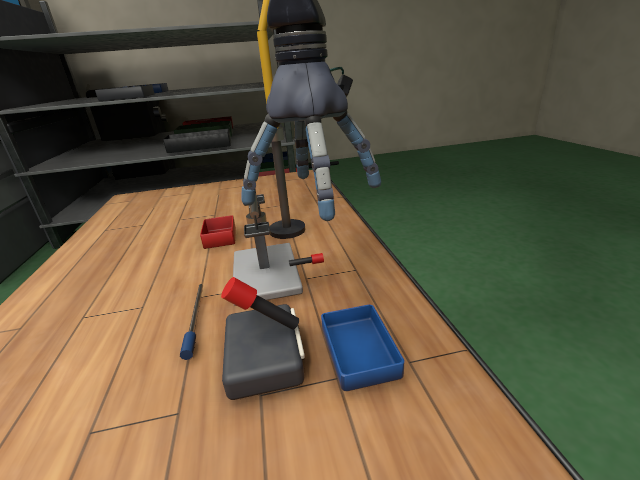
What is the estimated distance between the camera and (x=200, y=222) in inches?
45.53

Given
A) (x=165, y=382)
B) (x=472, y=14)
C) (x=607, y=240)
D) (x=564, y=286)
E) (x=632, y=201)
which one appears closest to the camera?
(x=165, y=382)

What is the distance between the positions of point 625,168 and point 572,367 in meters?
3.622

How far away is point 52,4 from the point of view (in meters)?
3.892

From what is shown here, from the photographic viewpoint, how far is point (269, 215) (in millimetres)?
1167

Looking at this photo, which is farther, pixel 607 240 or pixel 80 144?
pixel 80 144

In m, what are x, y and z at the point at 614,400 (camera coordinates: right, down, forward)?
(1.196, 0.652, 1.401)

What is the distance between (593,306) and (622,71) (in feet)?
13.639

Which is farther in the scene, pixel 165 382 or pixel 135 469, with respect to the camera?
pixel 165 382

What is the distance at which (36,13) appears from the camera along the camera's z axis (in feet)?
11.197

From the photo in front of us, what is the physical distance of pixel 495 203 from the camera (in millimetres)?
3310

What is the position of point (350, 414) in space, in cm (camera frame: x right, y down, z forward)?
(4.3, 24.4, 48.2)

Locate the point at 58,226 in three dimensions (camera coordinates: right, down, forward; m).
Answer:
(-2.439, -0.126, 3.217)

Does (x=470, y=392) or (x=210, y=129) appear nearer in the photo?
(x=470, y=392)

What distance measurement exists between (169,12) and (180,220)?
13.735 feet

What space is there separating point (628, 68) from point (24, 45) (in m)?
6.384

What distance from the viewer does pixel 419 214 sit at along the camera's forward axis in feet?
10.533

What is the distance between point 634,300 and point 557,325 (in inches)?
21.50

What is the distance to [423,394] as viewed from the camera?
0.502 m

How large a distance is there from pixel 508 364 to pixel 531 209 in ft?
6.675

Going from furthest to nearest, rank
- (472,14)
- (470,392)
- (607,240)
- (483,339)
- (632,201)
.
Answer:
(472,14), (632,201), (607,240), (483,339), (470,392)

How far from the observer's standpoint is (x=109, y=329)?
688 mm

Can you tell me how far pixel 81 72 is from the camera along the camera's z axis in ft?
13.819
